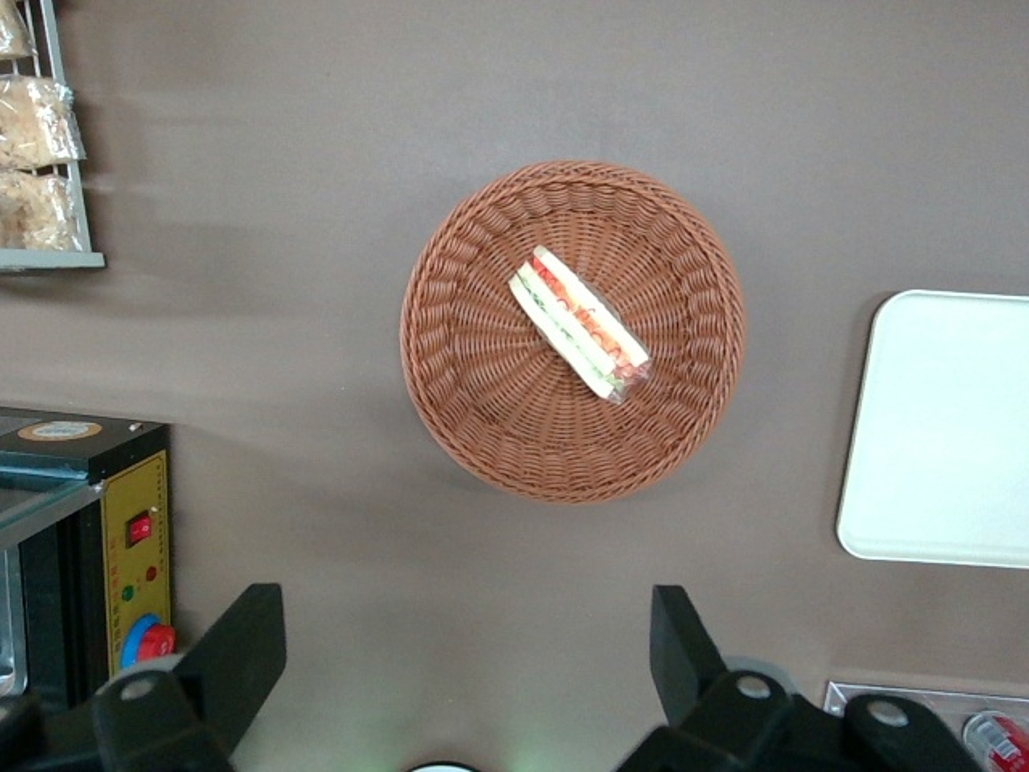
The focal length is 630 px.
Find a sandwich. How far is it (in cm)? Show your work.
Pixel: (579, 327)
Endpoints: (553, 348), (603, 303)
Size in the image = √((603 - 553)² + (348 - 303)²) = 67 px
True size ≈ 5.2 cm
Depth = focal length × true size / size in the image = 630 × 5.2 / 67 = 48.9 cm
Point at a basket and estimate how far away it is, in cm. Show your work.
Pixel: (467, 404)
Endpoints: (495, 485), (648, 179)
Size in the image = √((648 - 495)² + (485 - 179)²) = 342 px
True size ≈ 29.0 cm
Depth = focal length × true size / size in the image = 630 × 29.0 / 342 = 53.4 cm
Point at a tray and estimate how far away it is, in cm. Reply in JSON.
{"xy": [947, 428], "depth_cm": 59.5}
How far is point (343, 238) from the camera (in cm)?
57.1
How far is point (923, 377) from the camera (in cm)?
58.6
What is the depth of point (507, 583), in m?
0.640
